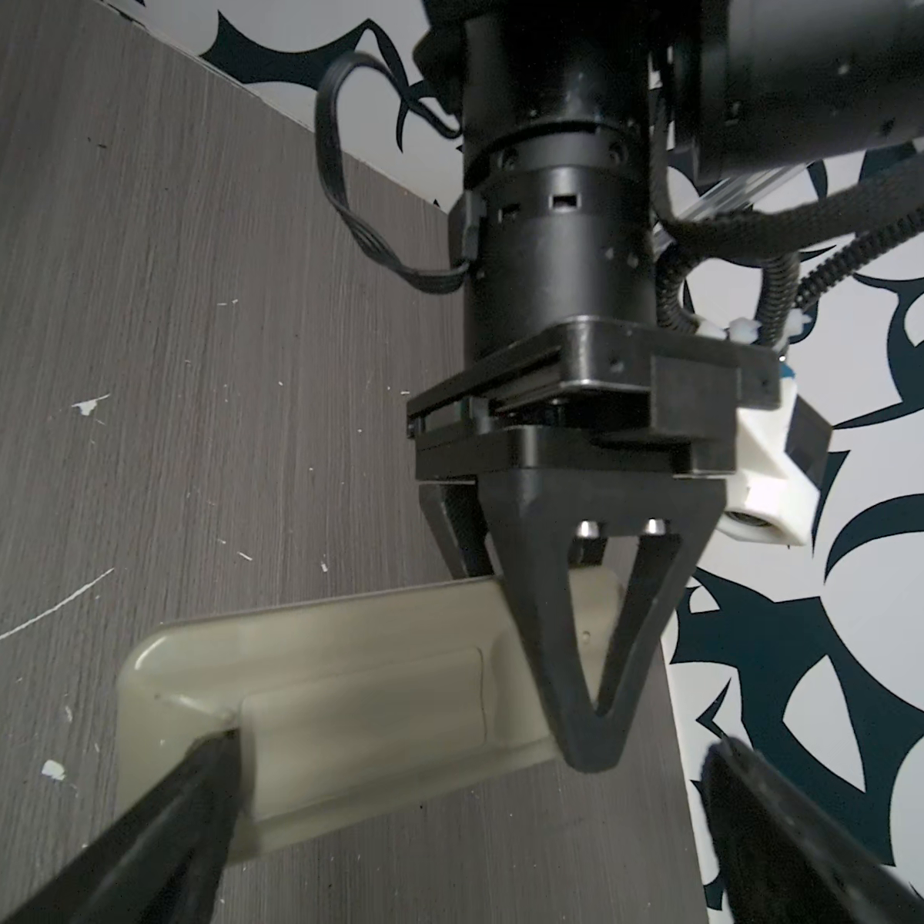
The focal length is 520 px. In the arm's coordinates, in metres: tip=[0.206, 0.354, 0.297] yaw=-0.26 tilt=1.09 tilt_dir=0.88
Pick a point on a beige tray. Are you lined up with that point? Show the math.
Beige tray: pixel (344, 694)
Going straight down, the gripper lands at: (375, 761)
Gap right in the image ≈ -0.010 m
Gap up in the image ≈ 0.012 m
Image right, in the arm's axes = (cos(yaw), sin(yaw)) = (cos(-0.26), sin(-0.26)) = (0.966, -0.257)
Image up, in the arm's axes = (-sin(yaw), cos(yaw)) = (0.257, 0.966)
Move = gap right * image right + gap up * image up = -0.010 * (0.966, -0.257) + 0.012 * (0.257, 0.966) = (-0.007, 0.014) m
Target = tip + move = (0.206, 0.354) + (-0.007, 0.014) = (0.199, 0.368) m
Distance to move = sqrt((-0.007)^2 + 0.014^2) = 0.016 m
Lined up (within 0.02 m)? 0.016 < 0.02, so yes
